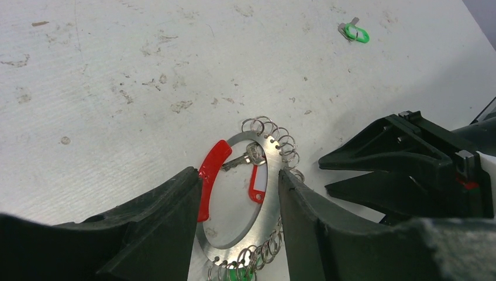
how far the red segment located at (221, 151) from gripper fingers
10.1 centimeters
